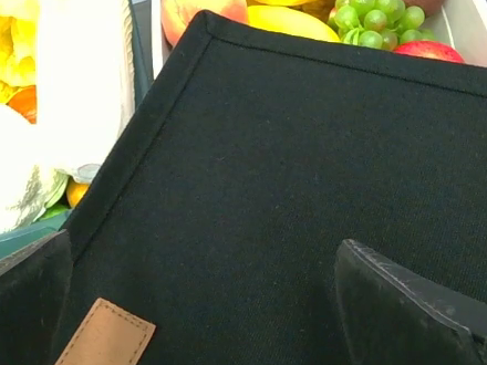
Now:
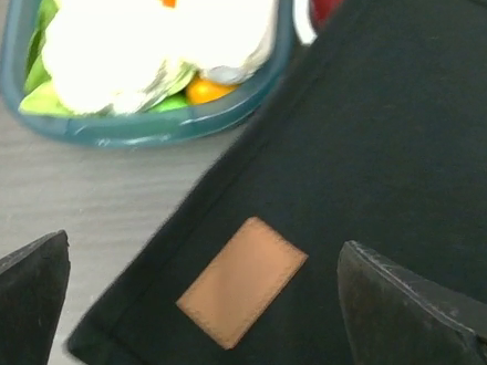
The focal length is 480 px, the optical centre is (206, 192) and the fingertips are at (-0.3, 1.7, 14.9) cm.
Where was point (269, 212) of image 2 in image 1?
[114, 290]
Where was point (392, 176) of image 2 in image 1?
[232, 224]
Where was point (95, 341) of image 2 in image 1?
out of view
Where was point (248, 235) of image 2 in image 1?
[95, 319]
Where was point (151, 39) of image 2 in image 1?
[18, 154]
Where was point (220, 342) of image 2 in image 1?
out of view
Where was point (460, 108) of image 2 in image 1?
[287, 146]
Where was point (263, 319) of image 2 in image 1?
out of view
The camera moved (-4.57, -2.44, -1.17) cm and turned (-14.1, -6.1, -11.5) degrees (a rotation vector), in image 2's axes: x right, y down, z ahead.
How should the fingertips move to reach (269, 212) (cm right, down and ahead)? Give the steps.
Match in image 1: (114, 290)
Lens distortion: small
With the camera's turn undone = (114, 290) rotated by (14.1, 6.1, 11.5) degrees = (162, 156)
Disparity in x = 162 − 269 = -107 px
Pixels from centre = 162 − 206 = -44 px
Depth = (focal length × move right − pixels from centre × move ahead) / disparity = (480 × (-4.57) − (-44) × (-1.17)) / (-107) = (-2193.6 − 51.48) / (-107) = -2245.08 / (-107) = 21.0 cm
Right of the camera = (x − centre x) × depth / focal length = (269 − 206) × 21.0 / 480 = 2.8 cm
Down from the camera = (y − centre y) × depth / focal length = (212 − 192) × 21.0 / 480 = 0.9 cm
From the fingertips = (right, down, depth) − fingertips = (2.8, 0.9, 21.0) − (-0.3, 1.7, 14.9) = (3.1, -0.8, 6.1) cm
If I closed now, would that point be between the fingertips? no
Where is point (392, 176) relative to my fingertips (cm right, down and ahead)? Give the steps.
Match in image 1: (232, 224)
Lens distortion: small
With the camera's turn undone = (232, 224) rotated by (14.1, 6.1, 11.5) degrees = (289, 115)
Disparity in x = 289 − 392 = -103 px
Pixels from centre = 289 − 206 = 83 px
Depth = (focal length × move right − pixels from centre × move ahead) / disparity = (480 × (-4.57) − 83 × (-1.17)) / (-103) = (-2193.6 − (-97.11)) / (-103) = -2096.49 / (-103) = 20.4 cm
Right of the camera = (x − centre x) × depth / focal length = (392 − 206) × 20.4 / 480 = 7.9 cm
Down from the camera = (y − centre y) × depth / focal length = (176 − 192) × 20.4 / 480 = -0.7 cm
From the fingertips = (right, down, depth) − fingertips = (7.9, -0.7, 20.4) − (-0.3, 1.7, 14.9) = (8.2, -2.4, 5.5) cm
If I closed now, would that point be between the fingertips? no
